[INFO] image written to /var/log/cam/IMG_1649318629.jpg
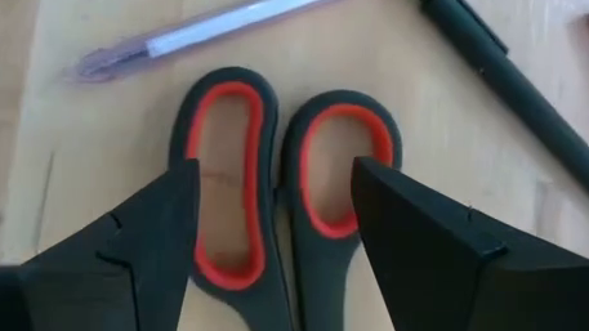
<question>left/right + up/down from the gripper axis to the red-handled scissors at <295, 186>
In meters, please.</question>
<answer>Right: 0.00 m / down: 0.01 m.</answer>
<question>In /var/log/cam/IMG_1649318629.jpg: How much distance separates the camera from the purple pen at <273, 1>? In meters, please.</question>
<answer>0.13 m.</answer>
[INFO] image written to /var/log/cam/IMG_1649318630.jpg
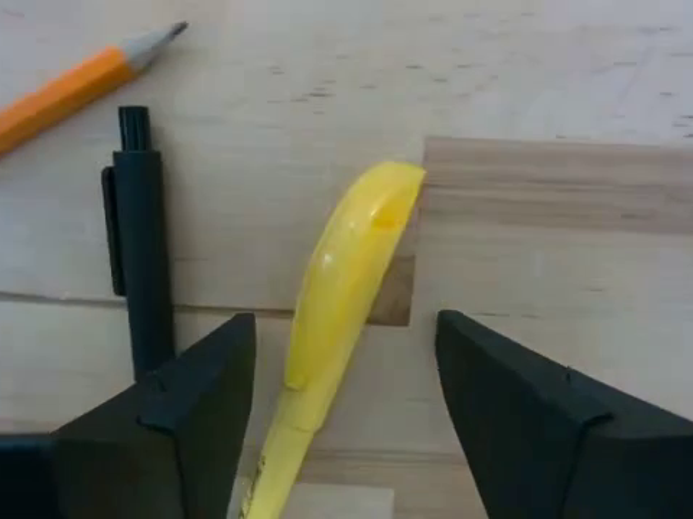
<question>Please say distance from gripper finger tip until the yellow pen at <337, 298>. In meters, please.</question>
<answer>0.02 m.</answer>
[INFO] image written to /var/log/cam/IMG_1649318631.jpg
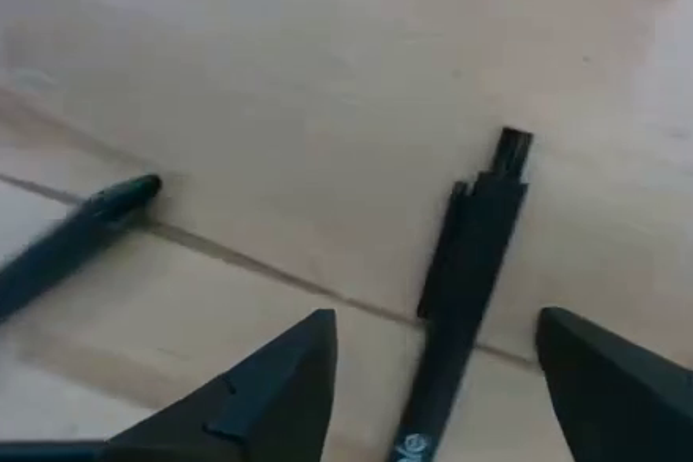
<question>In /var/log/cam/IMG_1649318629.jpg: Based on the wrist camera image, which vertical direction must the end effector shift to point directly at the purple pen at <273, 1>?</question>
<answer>Up.</answer>
